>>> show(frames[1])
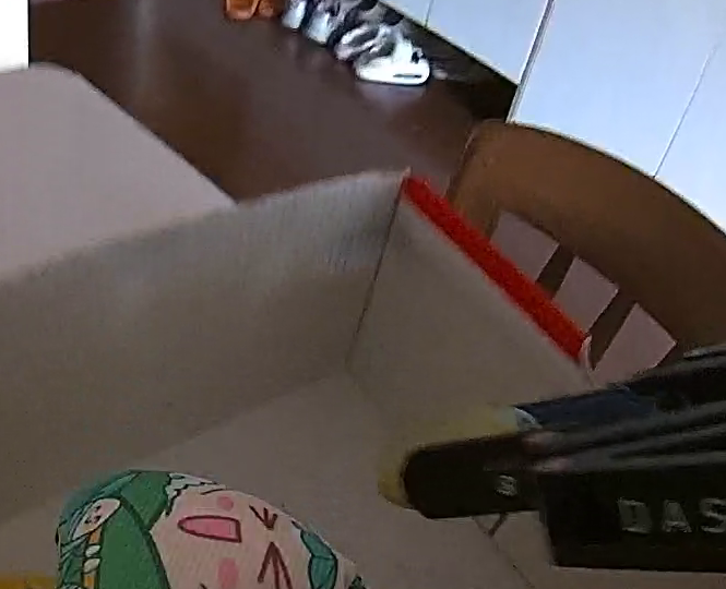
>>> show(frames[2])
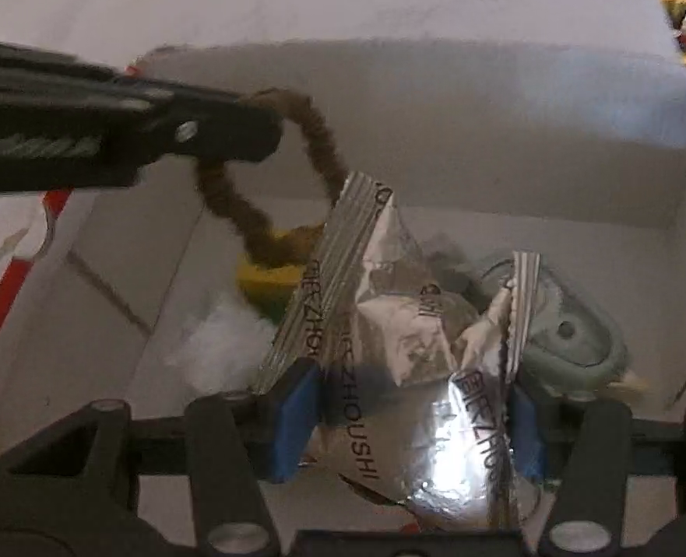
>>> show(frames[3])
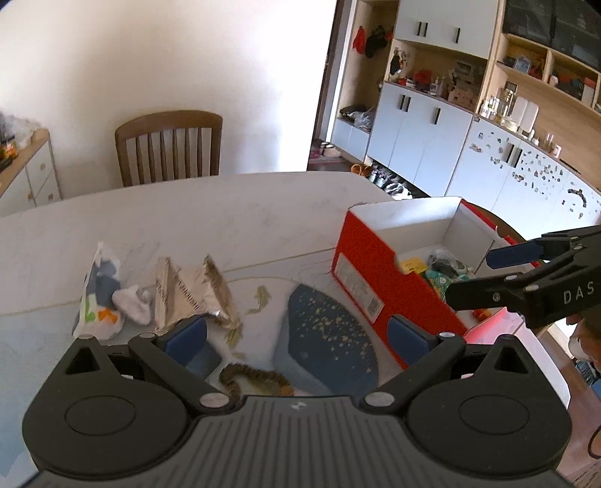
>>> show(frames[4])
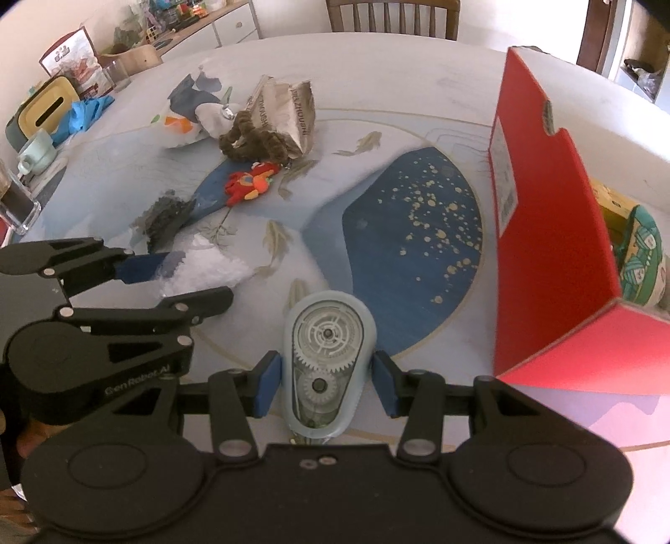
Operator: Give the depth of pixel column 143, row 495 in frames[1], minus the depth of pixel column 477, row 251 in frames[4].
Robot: -7 cm
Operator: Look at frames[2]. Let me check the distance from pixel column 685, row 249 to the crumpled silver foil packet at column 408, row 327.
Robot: approximately 16 cm
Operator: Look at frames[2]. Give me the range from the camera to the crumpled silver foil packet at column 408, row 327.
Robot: approximately 12 cm
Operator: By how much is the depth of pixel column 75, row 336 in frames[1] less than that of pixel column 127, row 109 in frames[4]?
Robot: 18 cm
